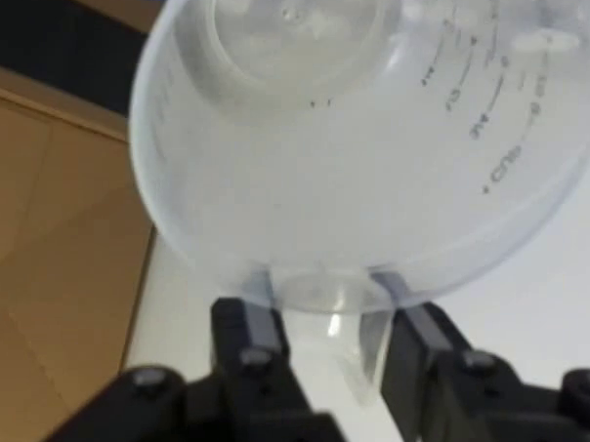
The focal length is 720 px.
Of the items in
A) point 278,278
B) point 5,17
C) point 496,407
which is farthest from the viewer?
point 5,17

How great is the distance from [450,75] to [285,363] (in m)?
0.086

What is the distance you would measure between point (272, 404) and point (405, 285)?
61 millimetres

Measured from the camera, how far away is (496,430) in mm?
104

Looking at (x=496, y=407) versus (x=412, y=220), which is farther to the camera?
(x=412, y=220)

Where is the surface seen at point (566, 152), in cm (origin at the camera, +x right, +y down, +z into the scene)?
(5.4, -1.4, 15.5)

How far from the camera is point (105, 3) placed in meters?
1.269

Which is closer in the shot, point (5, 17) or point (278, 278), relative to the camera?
point (278, 278)

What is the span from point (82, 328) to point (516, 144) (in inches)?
51.34

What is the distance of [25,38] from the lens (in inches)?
46.55

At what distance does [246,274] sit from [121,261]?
4.197 ft

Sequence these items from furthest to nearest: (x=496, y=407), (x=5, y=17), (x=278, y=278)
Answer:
(x=5, y=17)
(x=278, y=278)
(x=496, y=407)

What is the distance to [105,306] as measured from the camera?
1386 mm

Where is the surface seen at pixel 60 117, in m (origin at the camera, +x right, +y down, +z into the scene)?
(-0.426, -0.189, 1.262)

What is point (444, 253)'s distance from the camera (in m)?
0.166

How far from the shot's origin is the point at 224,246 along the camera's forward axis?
162 mm

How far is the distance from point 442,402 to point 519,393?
0.012 m

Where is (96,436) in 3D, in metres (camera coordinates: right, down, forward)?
(-0.029, 0.032, 0.101)

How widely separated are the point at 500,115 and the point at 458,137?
0.011 m

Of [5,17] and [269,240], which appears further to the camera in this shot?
[5,17]

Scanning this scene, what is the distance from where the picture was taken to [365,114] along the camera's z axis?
18.7 centimetres

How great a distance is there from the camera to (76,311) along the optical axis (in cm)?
134.8

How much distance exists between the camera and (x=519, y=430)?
4.14 inches
